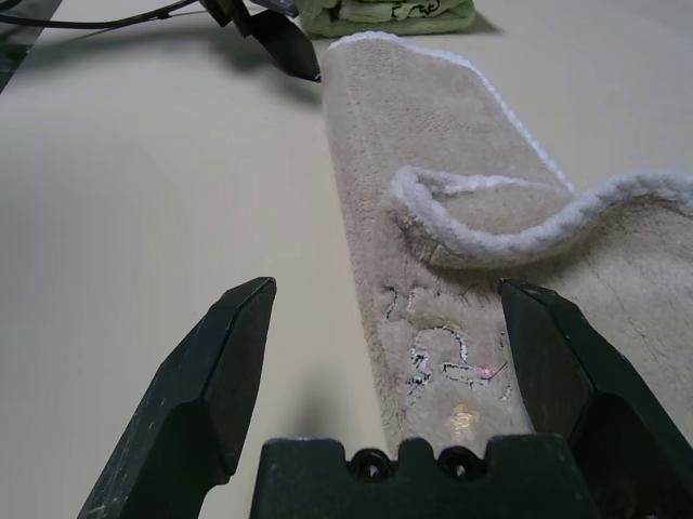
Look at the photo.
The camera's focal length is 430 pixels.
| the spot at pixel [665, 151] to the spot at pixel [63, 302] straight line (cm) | 38 |
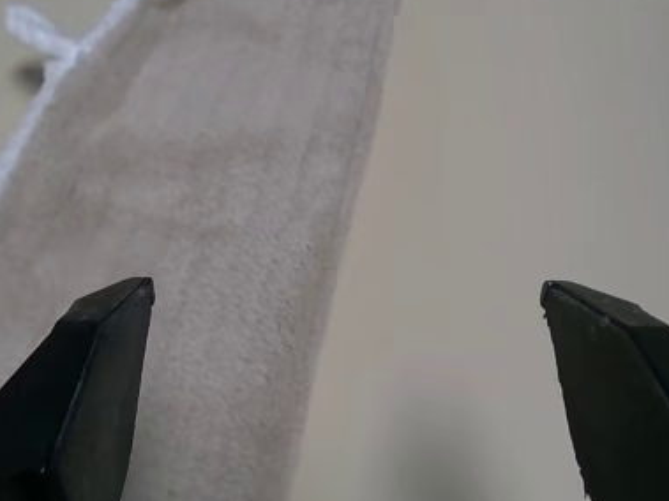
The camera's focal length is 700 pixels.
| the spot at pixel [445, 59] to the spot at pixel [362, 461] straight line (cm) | 17 |
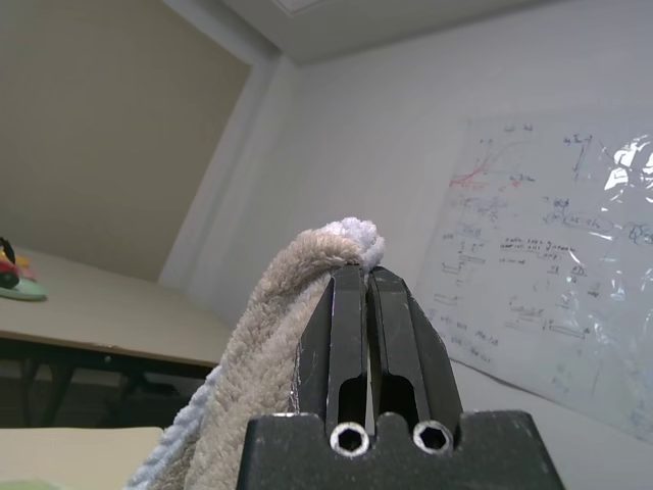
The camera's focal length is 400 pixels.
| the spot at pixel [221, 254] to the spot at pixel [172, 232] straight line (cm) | 30 |
